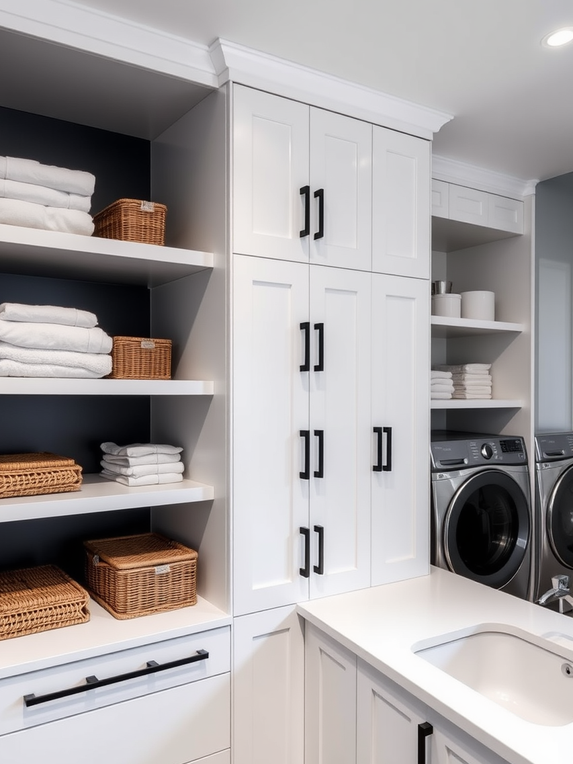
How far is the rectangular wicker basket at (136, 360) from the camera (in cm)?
188.2
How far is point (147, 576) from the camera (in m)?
1.882
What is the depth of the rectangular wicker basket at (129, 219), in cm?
183.6
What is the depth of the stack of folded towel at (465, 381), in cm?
290.4
